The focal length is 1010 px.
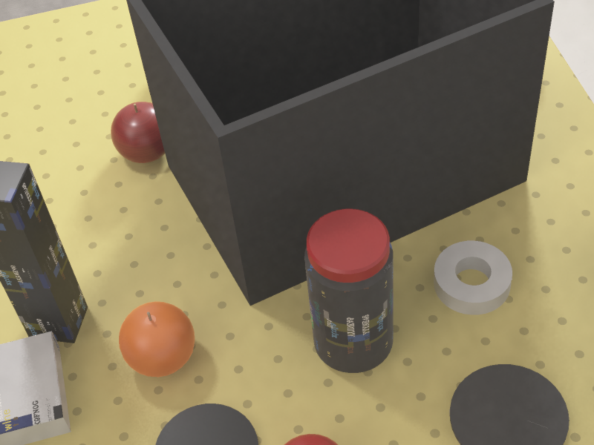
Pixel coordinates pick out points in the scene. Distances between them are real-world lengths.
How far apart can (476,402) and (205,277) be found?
0.275 meters

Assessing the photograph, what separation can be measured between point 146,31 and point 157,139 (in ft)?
0.591

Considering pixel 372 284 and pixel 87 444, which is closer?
pixel 372 284

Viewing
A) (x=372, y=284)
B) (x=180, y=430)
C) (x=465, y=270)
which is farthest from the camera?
(x=465, y=270)

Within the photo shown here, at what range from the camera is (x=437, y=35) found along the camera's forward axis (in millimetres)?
1020

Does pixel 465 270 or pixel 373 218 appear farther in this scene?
pixel 465 270

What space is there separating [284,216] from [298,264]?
73 millimetres

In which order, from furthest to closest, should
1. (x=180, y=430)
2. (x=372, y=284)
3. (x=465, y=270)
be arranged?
(x=465, y=270)
(x=180, y=430)
(x=372, y=284)

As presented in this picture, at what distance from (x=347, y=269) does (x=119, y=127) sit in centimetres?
35.3

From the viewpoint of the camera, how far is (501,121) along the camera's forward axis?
90.1cm

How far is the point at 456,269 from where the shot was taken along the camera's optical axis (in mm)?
914

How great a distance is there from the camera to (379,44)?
104.3 cm

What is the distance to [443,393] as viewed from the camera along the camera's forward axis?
2.784ft

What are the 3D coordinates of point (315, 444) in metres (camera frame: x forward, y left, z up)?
(0.768, -0.014, -0.169)

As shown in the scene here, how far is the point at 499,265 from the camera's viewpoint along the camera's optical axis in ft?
2.968

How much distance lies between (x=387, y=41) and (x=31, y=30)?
435 millimetres

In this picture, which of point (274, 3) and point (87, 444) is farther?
point (274, 3)

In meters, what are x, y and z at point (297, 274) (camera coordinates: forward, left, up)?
(0.919, 0.000, -0.047)

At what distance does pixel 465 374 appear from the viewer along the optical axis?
2.816 ft

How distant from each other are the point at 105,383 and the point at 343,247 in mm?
260

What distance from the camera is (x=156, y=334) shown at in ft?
2.751

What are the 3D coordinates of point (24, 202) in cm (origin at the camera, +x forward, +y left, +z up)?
(77.8, 21.0, 1.5)

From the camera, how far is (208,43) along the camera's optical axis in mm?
937
